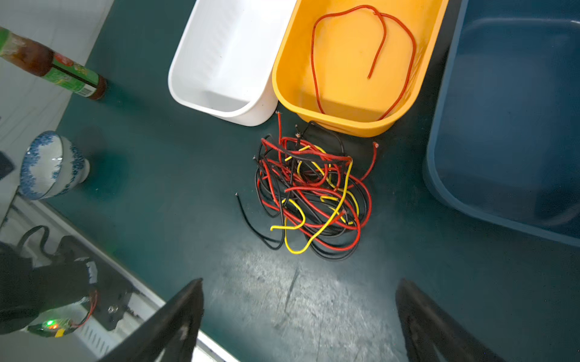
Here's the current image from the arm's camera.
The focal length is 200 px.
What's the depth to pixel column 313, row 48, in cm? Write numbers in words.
twenty-eight centimetres

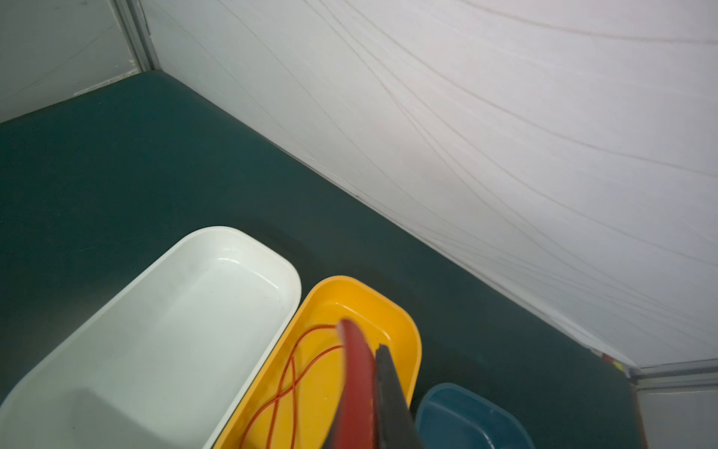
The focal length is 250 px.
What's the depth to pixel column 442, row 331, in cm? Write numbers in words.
forty-two centimetres

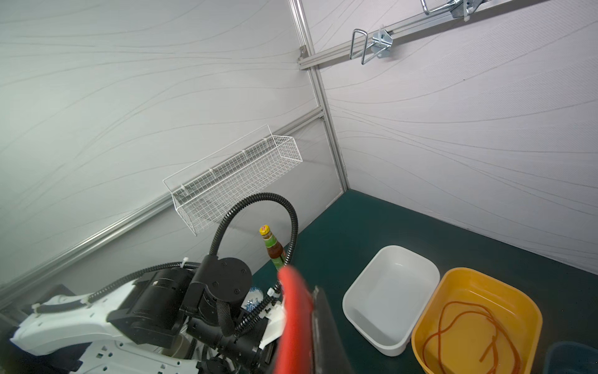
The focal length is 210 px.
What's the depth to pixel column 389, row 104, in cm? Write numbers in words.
sixty-six centimetres

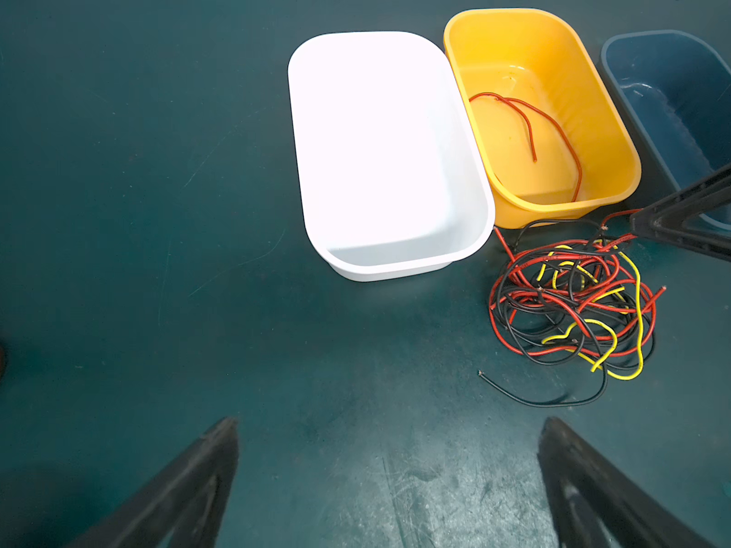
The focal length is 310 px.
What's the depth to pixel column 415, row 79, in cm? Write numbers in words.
thirty-four centimetres

